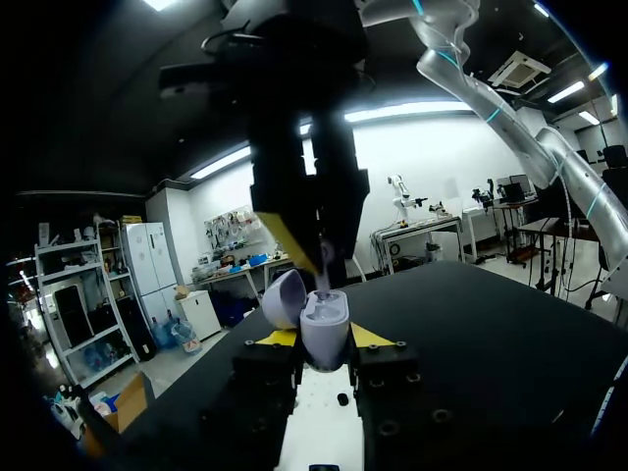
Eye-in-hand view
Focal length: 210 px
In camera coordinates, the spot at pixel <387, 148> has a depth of 112.9 in.
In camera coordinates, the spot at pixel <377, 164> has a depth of 114.6 in.
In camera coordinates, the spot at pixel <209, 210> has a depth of 131.6 in.
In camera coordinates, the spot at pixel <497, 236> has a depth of 109.2 in.
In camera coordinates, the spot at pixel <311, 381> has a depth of 9.1 in.
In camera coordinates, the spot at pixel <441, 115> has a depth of 105.1 in.
